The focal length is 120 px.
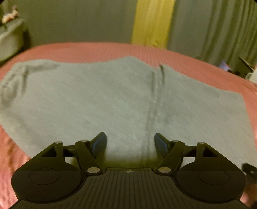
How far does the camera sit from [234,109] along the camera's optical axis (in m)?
0.22

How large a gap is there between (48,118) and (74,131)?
0.05 metres

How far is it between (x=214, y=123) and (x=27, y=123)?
0.33 metres

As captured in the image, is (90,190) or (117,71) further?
(117,71)

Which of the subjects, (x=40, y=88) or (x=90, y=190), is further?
(x=40, y=88)

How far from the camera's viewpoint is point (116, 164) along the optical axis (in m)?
0.13

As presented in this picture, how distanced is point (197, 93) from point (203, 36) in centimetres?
111.0

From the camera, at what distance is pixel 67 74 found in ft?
0.65

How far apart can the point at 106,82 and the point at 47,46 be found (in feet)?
1.46

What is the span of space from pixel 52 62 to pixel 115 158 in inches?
9.97

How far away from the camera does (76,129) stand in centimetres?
14.5

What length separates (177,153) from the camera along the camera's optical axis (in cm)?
8.1

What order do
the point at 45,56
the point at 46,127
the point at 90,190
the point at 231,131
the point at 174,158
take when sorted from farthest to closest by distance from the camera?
the point at 45,56
the point at 231,131
the point at 46,127
the point at 174,158
the point at 90,190

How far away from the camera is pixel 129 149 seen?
0.14m

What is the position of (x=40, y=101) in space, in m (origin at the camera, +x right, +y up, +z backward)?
(-0.154, 0.012, -0.163)

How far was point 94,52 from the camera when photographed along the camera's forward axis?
1.126 feet

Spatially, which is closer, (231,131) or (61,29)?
(231,131)

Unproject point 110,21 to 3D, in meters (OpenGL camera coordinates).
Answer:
(-0.164, 0.720, -0.806)

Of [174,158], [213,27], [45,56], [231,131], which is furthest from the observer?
[213,27]

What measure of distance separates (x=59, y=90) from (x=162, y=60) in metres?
0.32

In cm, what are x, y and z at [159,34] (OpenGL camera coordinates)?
(26.3, 66.7, -91.5)

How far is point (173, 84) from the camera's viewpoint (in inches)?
8.16

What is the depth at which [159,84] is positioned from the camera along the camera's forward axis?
0.664ft
